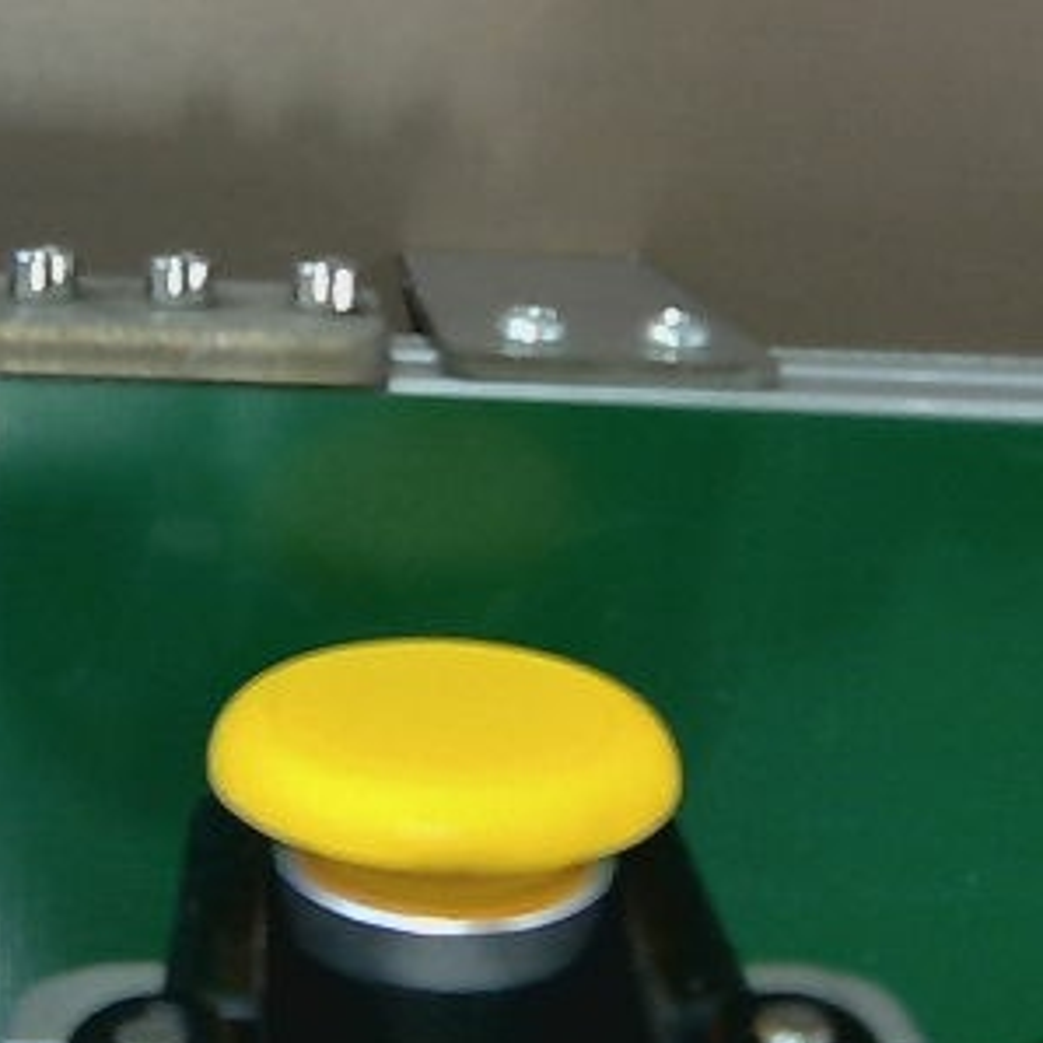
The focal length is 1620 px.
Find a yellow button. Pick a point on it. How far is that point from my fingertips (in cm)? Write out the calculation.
Where the fingertips would meet: pixel (453, 893), depth: about 16.0 cm
Yellow button: pixel (439, 775), depth: about 13.1 cm
Ahead = object depth - fingertip depth = 13.1 - 16.0 = -2.9 cm
Right of the fingertips: about -0.3 cm
Down from the fingertips: about -2.0 cm
Total distance = sqrt(ahead^2 + right^2 + down^2) = sqrt((-2.9)^2 + (-0.3)^2 + (-2.0)^2) = 3.5 cm
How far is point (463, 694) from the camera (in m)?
0.145
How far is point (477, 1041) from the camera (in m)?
0.120
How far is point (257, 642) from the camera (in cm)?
16.5
